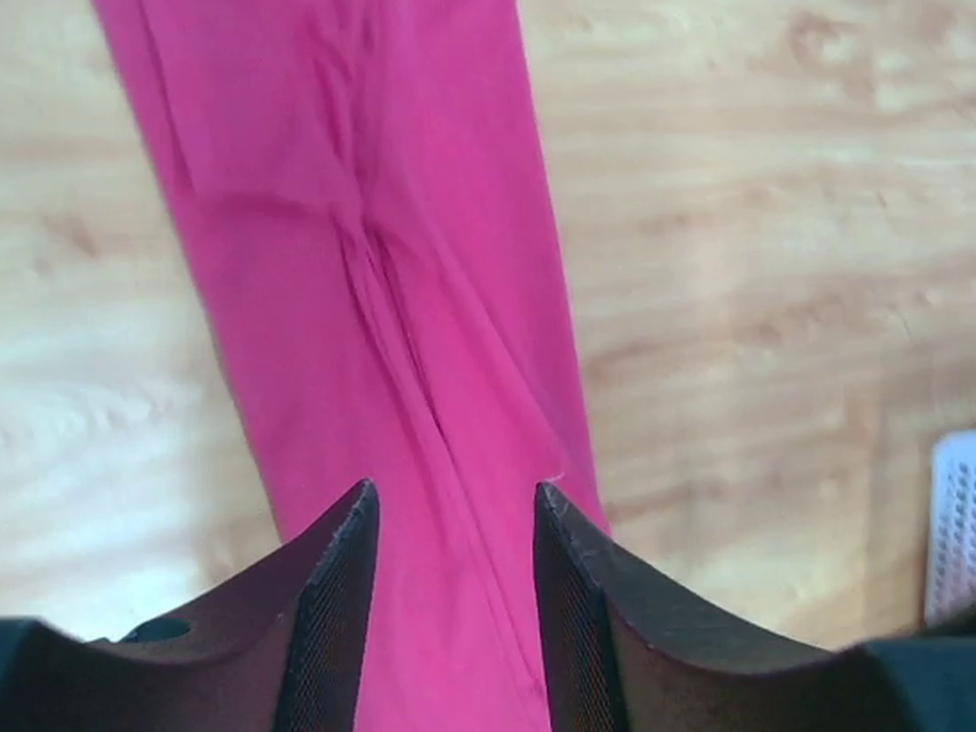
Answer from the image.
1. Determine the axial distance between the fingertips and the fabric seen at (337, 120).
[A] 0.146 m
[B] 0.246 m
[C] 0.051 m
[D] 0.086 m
B
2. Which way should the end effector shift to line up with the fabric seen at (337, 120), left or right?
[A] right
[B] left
B
